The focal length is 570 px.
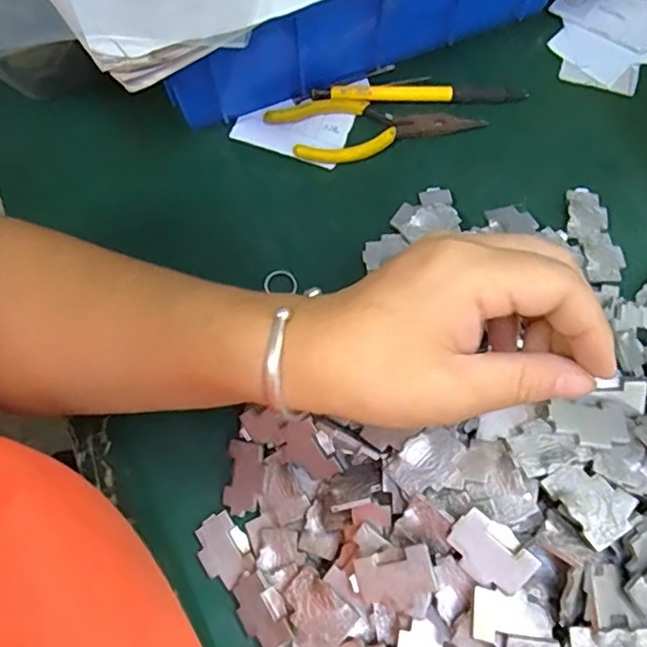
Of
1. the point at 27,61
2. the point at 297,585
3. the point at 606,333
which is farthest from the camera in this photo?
the point at 27,61

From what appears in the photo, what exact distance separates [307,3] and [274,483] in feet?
0.82

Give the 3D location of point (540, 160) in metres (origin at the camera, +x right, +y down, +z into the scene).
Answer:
(0.142, -0.106, 0.373)

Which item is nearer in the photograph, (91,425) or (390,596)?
(390,596)

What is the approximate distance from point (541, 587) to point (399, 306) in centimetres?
15.0

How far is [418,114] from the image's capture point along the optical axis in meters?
0.38

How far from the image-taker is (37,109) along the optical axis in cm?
38.5

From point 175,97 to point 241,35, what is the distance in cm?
7.2

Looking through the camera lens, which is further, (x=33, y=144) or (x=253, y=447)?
(x=33, y=144)

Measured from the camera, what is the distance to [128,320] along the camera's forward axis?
0.23 metres

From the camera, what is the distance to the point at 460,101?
38.1 cm

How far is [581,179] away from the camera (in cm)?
36.7

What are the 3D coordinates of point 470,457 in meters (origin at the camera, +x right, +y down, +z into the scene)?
(0.068, 0.062, 0.265)

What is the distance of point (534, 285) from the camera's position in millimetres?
189

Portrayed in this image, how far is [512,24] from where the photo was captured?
40.1 cm

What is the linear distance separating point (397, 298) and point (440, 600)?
14.5 cm

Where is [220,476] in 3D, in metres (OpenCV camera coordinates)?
(-0.056, 0.083, 0.310)

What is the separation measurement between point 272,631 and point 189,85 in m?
0.30

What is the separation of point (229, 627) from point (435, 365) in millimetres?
190

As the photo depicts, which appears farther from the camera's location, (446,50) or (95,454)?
(446,50)

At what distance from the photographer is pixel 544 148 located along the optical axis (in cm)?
37.5

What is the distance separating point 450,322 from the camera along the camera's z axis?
0.628 ft

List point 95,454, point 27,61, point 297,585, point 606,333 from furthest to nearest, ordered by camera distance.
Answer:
point 27,61 > point 95,454 > point 297,585 > point 606,333
